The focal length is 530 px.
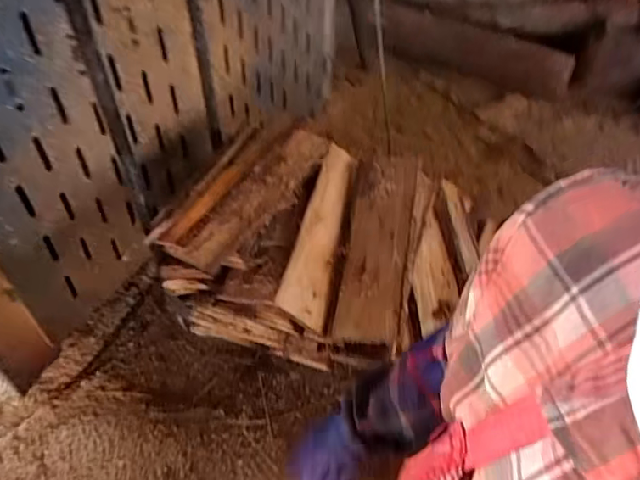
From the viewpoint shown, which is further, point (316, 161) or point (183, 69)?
point (183, 69)

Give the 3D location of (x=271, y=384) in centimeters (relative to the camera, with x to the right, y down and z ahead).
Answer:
(-14.6, 43.3, 157.8)

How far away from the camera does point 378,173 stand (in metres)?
1.47

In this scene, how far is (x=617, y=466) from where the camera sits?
0.16 meters

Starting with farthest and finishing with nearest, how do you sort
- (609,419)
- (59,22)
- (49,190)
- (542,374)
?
(49,190) → (59,22) → (542,374) → (609,419)

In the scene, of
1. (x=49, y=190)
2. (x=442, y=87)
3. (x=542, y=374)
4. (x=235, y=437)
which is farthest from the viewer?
(x=442, y=87)

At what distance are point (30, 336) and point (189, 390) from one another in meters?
0.47

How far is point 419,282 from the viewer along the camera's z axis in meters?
1.36

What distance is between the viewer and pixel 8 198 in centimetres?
117.4

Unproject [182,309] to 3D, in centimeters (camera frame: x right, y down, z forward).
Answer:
(-39.4, 20.1, 151.5)

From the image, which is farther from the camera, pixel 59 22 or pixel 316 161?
pixel 316 161

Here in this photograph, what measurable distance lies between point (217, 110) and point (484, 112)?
1431mm

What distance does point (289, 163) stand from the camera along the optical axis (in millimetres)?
1359

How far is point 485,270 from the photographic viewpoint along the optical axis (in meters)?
0.29

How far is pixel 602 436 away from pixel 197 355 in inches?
62.38

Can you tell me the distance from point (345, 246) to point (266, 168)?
287 millimetres

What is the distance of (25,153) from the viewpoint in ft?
3.83

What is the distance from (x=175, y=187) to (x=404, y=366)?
132.7 centimetres

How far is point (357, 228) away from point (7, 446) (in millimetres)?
1119

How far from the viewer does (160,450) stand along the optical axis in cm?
144.5

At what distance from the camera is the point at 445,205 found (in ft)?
4.93

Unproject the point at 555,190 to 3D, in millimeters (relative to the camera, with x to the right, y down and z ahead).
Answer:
(120, -25, 270)

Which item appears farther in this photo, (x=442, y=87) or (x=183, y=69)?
(x=442, y=87)
